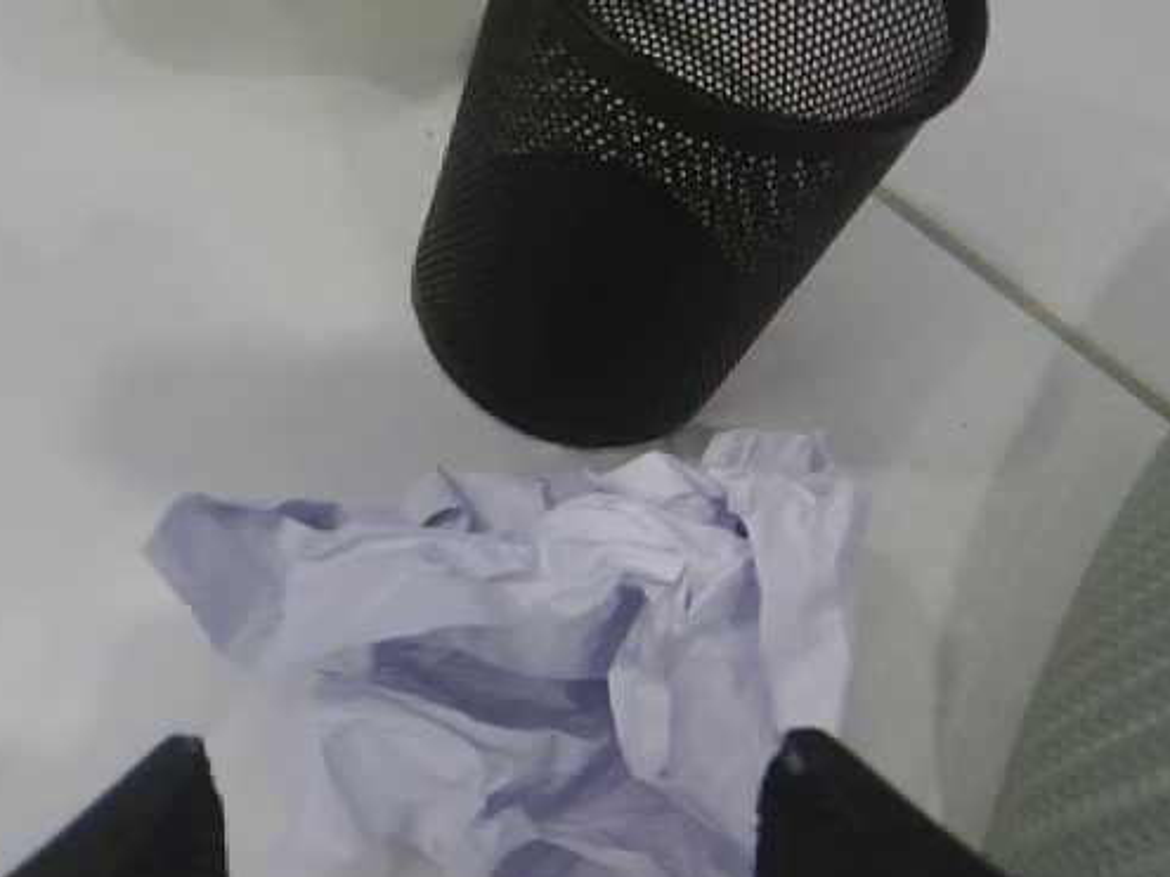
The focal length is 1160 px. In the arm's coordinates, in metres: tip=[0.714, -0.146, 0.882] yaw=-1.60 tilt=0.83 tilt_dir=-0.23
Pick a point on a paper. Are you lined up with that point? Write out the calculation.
Paper: pixel (542, 689)
Where the gripper would land if it went straight down: (381, 843)
Offset right in the picture ≈ 0.026 m
Offset up in the picture ≈ 0.026 m
Picture right, in the arm's axes = (cos(yaw), sin(yaw)) = (cos(-1.60), sin(-1.60)) = (-0.029, -1.000)
Picture up, in the arm's axes = (-sin(yaw), cos(yaw)) = (1.000, -0.029)
Move = offset right × picture right + offset up × picture up = 0.026 × (-0.029, -1.000) + 0.026 × (1.000, -0.029) = (0.025, -0.027) m
Target = tip + move = (0.714, -0.146) + (0.025, -0.027) = (0.739, -0.173) m
Length of the move = √(0.025² + (-0.027)²) = 0.037 m
Lined up (within 0.02 m)? 0.037 ≥ 0.02, so no
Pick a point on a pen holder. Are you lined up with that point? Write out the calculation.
Pen holder: pixel (684, 192)
Where the gripper would land if it went straight down: (381, 843)
Offset right in the picture ≈ 0.039 m
Offset up in the picture ≈ 0.098 m
Picture right, in the arm's axes = (cos(yaw), sin(yaw)) = (cos(-1.60), sin(-1.60)) = (-0.029, -1.000)
Picture up, in the arm's axes = (-sin(yaw), cos(yaw)) = (1.000, -0.029)
Move = offset right × picture right + offset up × picture up = 0.039 × (-0.029, -1.000) + 0.098 × (1.000, -0.029) = (0.097, -0.042) m
Target = tip + move = (0.714, -0.146) + (0.097, -0.042) = (0.811, -0.188) m
Length of the move = √(0.097² + (-0.042)²) = 0.106 m
Lined up (within 0.02 m)? 0.106 ≥ 0.02, so no
